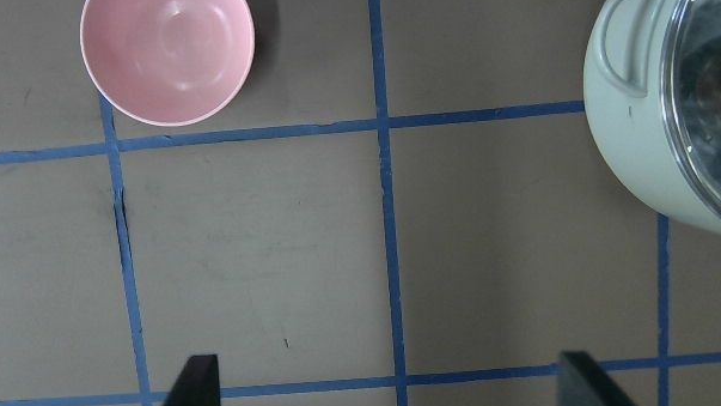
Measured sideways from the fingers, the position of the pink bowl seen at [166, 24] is 16.1 cm left.
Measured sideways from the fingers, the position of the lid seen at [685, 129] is 20.6 cm right.
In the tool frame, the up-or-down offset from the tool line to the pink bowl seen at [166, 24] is 14.5 cm up.
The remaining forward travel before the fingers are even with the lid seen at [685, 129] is 19.7 cm.
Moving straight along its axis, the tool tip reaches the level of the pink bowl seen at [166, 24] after 32.6 cm.
